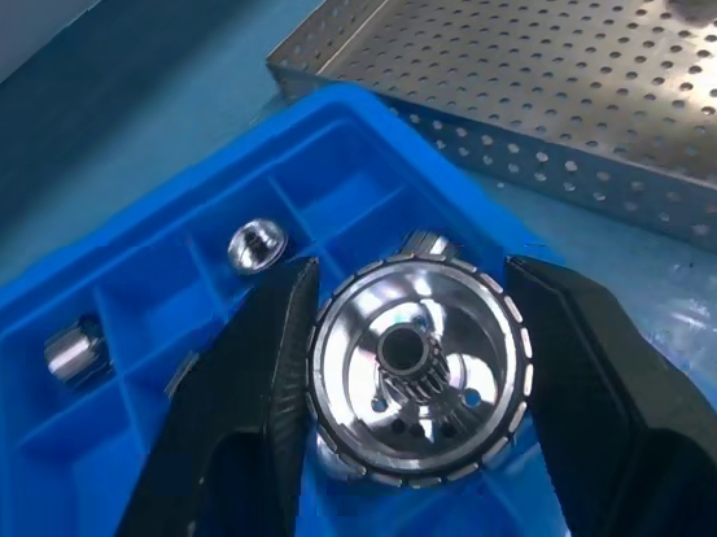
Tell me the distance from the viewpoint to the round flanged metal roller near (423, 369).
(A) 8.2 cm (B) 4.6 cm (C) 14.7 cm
A
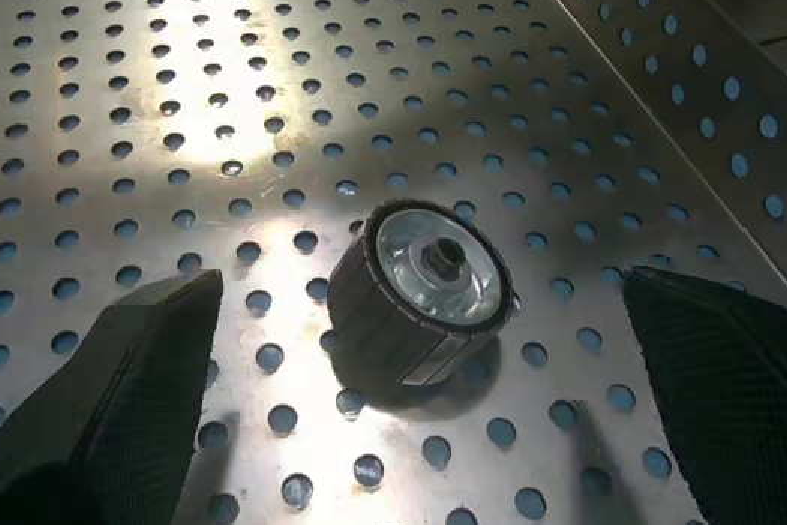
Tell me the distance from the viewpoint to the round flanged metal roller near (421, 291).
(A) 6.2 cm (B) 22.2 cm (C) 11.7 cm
C
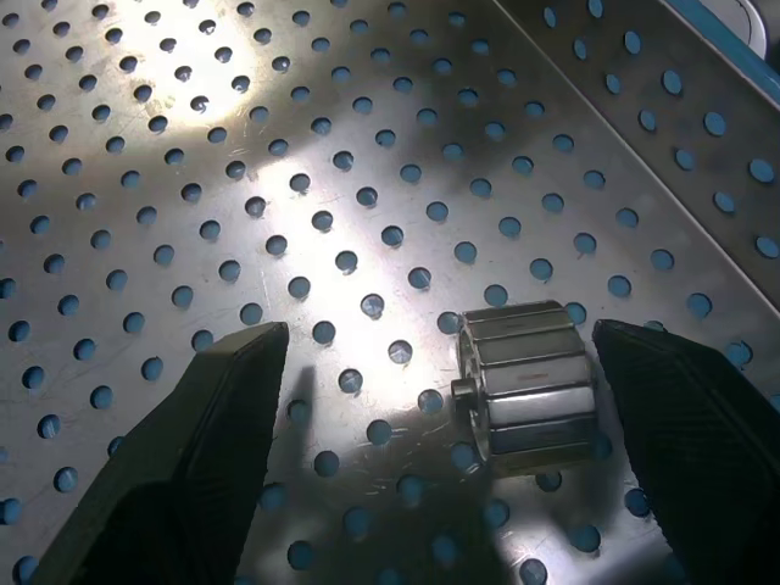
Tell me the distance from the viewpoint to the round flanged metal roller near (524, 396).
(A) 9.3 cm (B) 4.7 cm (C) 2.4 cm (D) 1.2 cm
A
